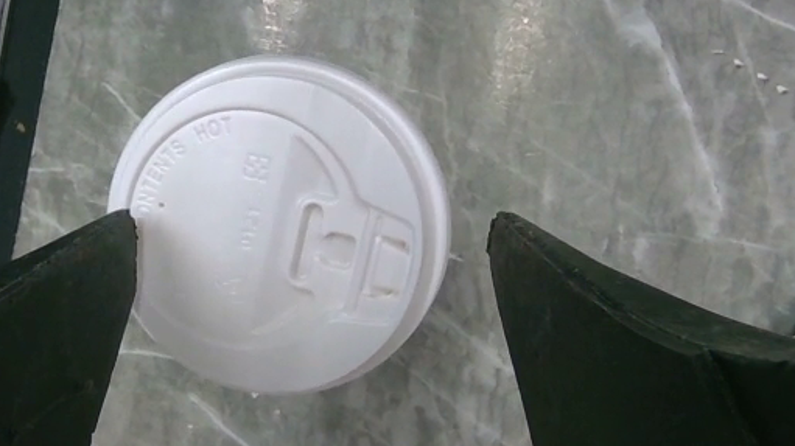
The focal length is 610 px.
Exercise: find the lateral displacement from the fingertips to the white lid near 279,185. Left: 0.3 inches
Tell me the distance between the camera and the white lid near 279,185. Around 5.9 inches
